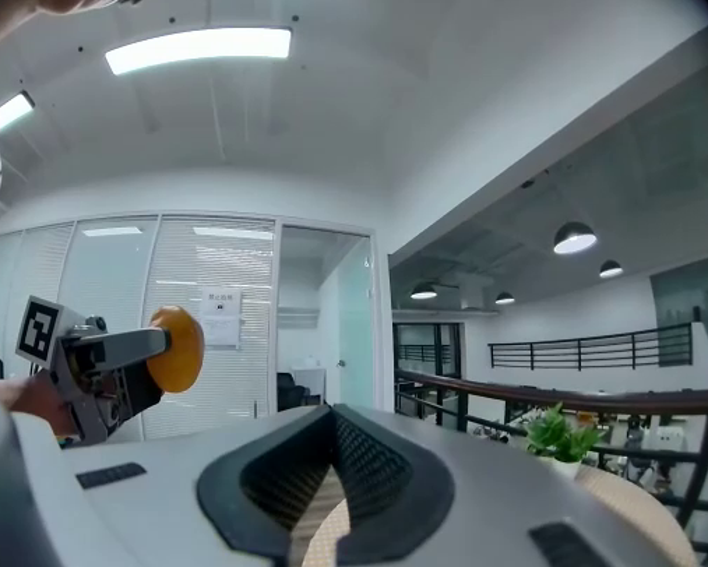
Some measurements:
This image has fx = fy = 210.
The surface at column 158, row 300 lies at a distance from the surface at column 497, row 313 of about 8.38m.
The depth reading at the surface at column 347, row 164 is 2.30m.
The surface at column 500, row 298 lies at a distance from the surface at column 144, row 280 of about 7.36m.
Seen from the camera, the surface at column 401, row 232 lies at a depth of 2.05m.
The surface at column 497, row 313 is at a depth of 6.50m.
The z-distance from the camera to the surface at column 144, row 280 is 1.28m.
